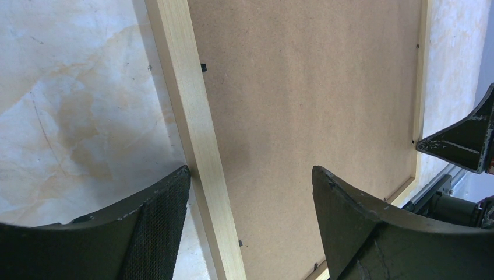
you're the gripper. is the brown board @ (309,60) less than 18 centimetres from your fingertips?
yes
